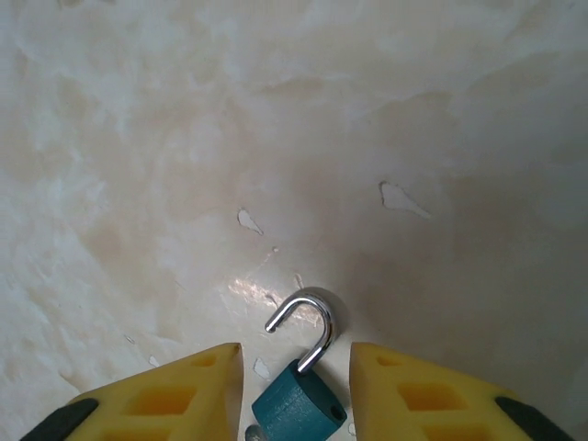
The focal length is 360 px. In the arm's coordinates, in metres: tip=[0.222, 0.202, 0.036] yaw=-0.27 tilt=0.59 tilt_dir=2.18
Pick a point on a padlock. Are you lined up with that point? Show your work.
Padlock: pixel (299, 408)
Where the gripper would land: (331, 328)
Offset right in the picture ≈ -0.007 m
Offset up in the picture ≈ -0.024 m
Picture right, in the arm's axes = (cos(yaw), sin(yaw)) = (cos(-0.27), sin(-0.27)) = (0.964, -0.267)
Picture up, in the arm's axes = (-sin(yaw), cos(yaw)) = (0.267, 0.964)
Move = offset right × picture right + offset up × picture up = -0.007 × (0.964, -0.267) + (-0.024) × (0.267, 0.964) = (-0.013, -0.021) m
Target = tip + move = (0.222, 0.202) + (-0.013, -0.021) = (0.209, 0.181) m
Distance to move = √((-0.013)² + (-0.021)²) = 0.025 m
Lined up (within 0.02 m)? 0.025 ≥ 0.02, so no
